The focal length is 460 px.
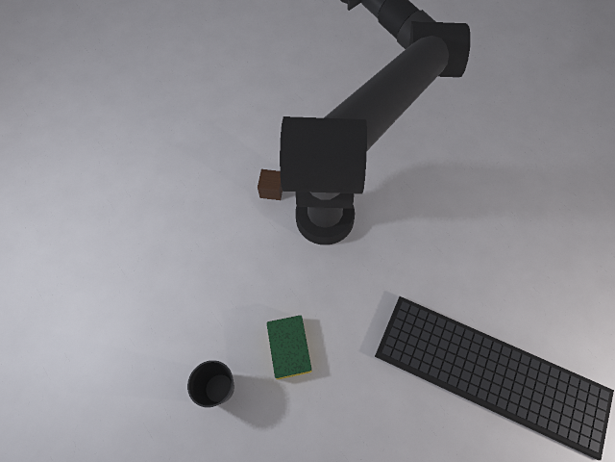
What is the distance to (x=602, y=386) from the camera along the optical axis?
83.2 cm

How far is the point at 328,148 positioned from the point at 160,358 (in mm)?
569

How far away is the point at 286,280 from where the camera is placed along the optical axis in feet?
3.134

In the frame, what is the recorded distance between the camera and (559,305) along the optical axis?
913 mm

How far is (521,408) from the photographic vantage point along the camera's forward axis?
819mm

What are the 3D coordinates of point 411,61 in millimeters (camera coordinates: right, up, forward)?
(171, 277, 745)

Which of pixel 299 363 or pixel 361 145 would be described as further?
pixel 299 363

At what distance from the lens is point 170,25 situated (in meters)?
1.269

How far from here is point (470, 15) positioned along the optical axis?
1.265 m

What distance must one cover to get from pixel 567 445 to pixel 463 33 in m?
0.765

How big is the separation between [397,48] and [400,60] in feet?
1.717

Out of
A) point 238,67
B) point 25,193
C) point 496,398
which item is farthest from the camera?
point 238,67

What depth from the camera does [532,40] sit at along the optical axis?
1.221 metres

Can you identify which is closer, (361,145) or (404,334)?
(361,145)

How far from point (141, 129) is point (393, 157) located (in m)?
0.600

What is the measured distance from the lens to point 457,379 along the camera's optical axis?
2.771ft

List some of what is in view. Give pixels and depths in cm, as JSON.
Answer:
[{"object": "sponge", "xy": [288, 347], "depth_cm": 87.0}, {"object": "block", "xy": [270, 185], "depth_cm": 99.7}, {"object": "cup", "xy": [210, 384], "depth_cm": 87.1}, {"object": "keyboard", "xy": [498, 376], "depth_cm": 84.4}]

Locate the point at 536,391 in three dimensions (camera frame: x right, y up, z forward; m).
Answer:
(0.427, -0.298, 0.833)
